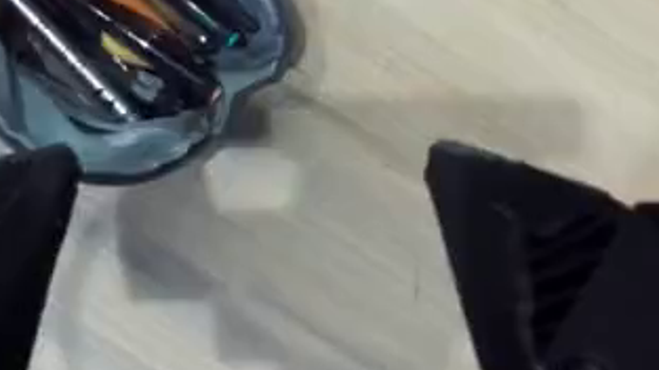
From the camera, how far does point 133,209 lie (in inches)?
14.34

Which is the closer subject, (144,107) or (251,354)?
(144,107)

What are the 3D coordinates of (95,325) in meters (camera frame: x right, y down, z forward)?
(-0.113, 0.068, 0.369)

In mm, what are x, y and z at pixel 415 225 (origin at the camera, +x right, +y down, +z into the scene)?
(40, 19, 379)

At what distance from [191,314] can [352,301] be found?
0.256 feet

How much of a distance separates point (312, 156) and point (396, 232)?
5.4 centimetres

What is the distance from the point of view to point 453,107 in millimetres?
374

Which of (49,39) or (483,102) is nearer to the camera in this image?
(49,39)

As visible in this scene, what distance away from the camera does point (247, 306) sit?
375 mm

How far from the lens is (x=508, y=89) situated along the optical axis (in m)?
0.38

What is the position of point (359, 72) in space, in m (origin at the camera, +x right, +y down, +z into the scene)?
(0.014, -0.054, 0.367)

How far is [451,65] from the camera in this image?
0.37m

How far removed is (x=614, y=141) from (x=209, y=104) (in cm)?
19.5

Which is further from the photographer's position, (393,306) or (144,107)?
(393,306)

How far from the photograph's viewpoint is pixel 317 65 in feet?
1.20

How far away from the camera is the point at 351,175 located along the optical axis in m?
0.37

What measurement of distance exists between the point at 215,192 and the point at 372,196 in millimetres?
75

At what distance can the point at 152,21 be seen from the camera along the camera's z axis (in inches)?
12.46

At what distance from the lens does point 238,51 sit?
324 mm

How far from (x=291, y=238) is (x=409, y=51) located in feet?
0.35

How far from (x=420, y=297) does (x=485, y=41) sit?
127 millimetres
